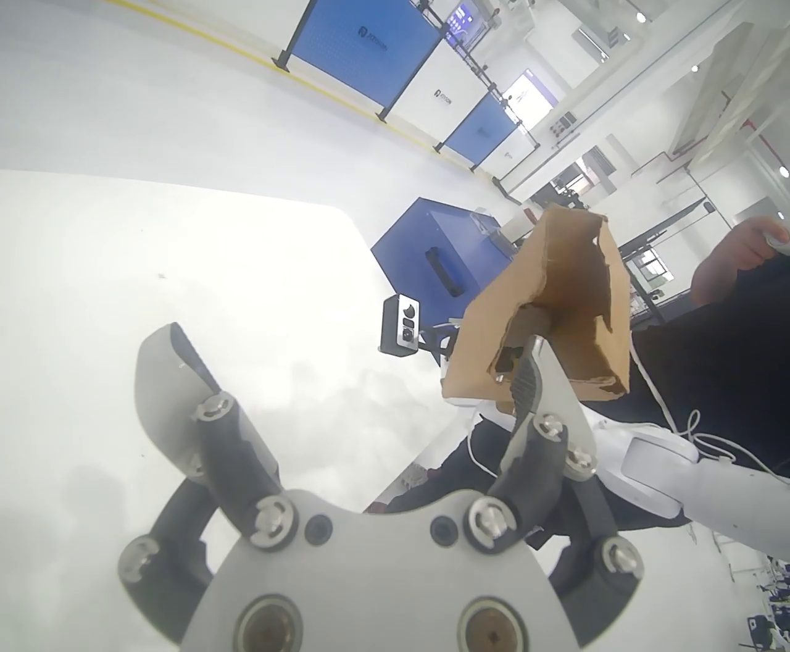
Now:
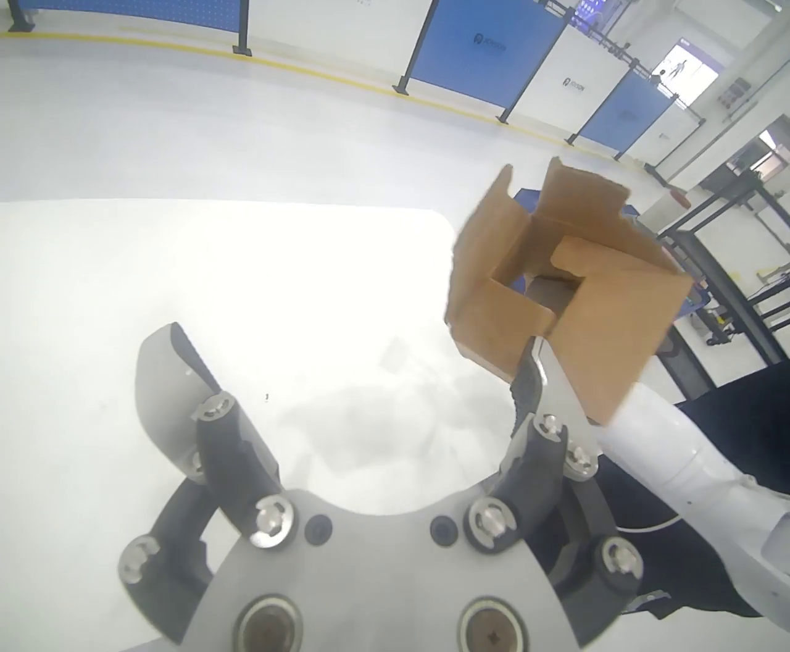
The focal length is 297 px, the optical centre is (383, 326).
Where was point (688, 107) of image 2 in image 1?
[528, 132]
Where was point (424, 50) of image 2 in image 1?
[308, 30]
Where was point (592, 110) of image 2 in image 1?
[456, 124]
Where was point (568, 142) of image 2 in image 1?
[435, 149]
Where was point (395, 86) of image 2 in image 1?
[275, 60]
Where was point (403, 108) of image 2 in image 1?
[285, 86]
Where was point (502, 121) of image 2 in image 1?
[381, 119]
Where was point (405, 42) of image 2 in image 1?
[287, 16]
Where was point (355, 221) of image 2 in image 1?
[260, 212]
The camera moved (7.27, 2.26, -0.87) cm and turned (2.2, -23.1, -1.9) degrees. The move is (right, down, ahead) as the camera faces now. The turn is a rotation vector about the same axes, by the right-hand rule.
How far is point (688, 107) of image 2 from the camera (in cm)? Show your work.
Match in image 1: (528, 132)
Lens distortion: too large to triangulate
Estimated depth ~ 381.4 cm
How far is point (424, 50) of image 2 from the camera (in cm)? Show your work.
Match in image 1: (308, 30)
Lens distortion: too large to triangulate
Estimated depth ~ 266.4 cm
